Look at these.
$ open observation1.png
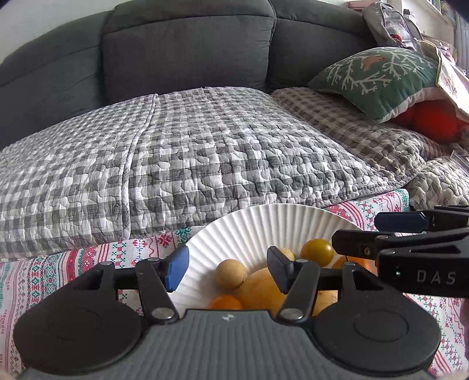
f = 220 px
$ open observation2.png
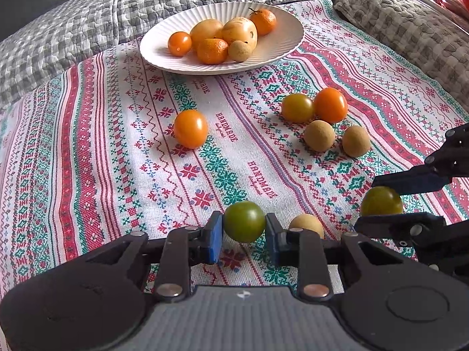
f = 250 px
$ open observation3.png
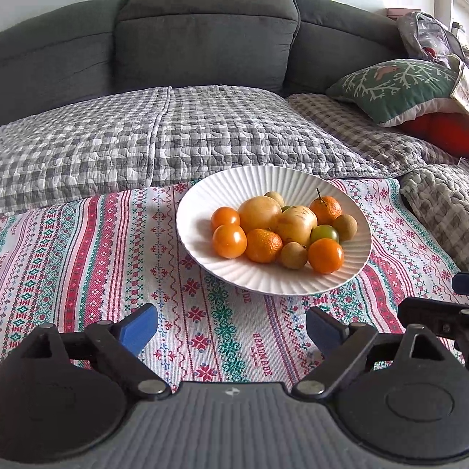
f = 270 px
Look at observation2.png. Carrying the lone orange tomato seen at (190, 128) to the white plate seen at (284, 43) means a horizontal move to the right in the frame.
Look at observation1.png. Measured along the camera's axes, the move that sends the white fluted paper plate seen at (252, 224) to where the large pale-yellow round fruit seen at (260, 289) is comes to 0.1 centimetres right, 4.3 centimetres down and 6.6 centimetres back.
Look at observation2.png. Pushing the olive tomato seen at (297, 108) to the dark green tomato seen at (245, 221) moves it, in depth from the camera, closer
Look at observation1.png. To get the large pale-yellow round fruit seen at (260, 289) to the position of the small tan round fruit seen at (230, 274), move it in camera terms 2.3 centimetres left, 0.7 centimetres up and 1.8 centimetres forward.
